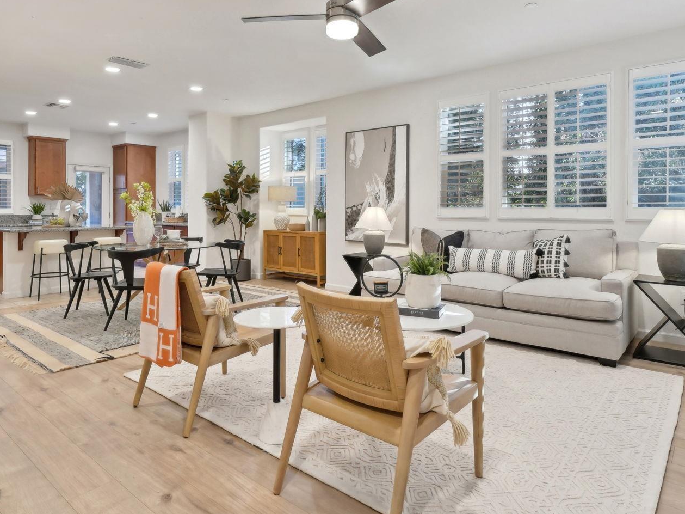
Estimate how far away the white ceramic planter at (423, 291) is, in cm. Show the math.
Edges: (404, 291), (441, 291)
Physical size ≈ 21.2 cm
Apparent size = 441 − 404 = 37 px
Focal length ≈ 480 px
Depth = focal length × physical size ÷ apparent size = 480 × 21.2 ÷ 37 = 275.0 cm
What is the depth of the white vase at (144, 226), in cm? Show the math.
Edges: (143, 211), (143, 245)
Physical size ≈ 33.0 cm
Apparent size = 245 − 211 = 34 px
Depth = focal length × physical size ÷ apparent size = 480 × 33.0 ÷ 34 = 465.9 cm
